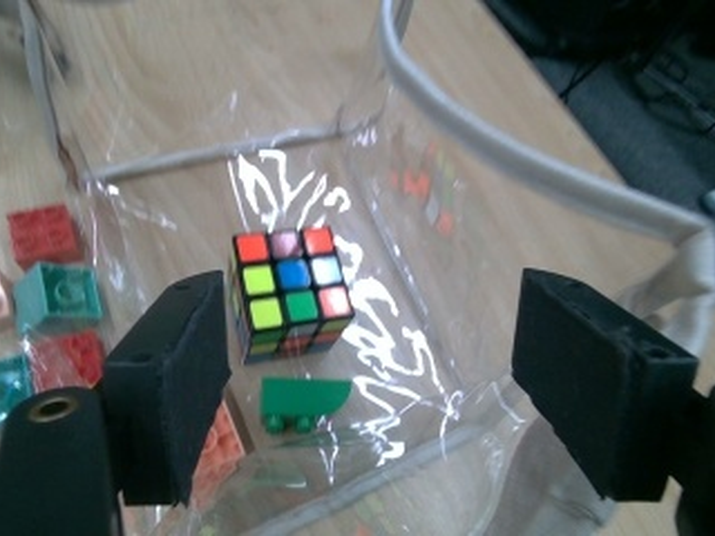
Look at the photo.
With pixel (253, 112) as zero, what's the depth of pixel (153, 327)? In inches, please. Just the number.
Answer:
-11.7
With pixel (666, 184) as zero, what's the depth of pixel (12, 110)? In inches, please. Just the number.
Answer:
-45.2
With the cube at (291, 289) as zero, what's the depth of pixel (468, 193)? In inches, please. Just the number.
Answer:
5.4
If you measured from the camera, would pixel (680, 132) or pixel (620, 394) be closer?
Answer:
pixel (620, 394)
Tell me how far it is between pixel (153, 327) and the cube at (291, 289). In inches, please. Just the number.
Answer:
6.9
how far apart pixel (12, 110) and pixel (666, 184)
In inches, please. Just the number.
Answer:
63.9
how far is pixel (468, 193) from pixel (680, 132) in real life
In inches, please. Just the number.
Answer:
62.0
